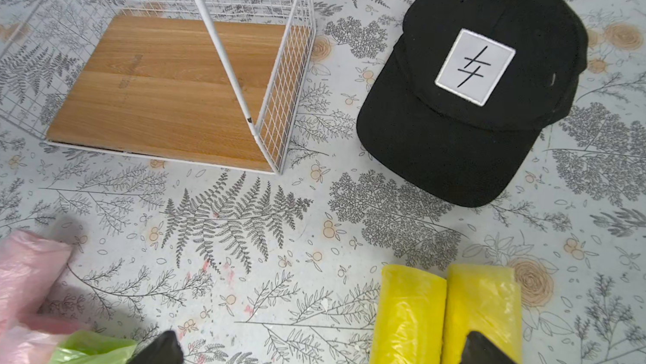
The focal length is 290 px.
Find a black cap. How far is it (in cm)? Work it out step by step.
Location: (455, 144)
Edge pixels: (403, 21), (539, 131)
Size in the image = sqrt((539 - 403)**2 + (131 - 21)**2) = 175 px
Actual size ~ 16.7 cm
Distance from the camera = focal length * actual size / size in the image = 290 * 16.7 / 175 = 27.7 cm
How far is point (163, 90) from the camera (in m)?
0.349
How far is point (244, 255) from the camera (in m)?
0.283
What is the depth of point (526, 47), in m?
0.245
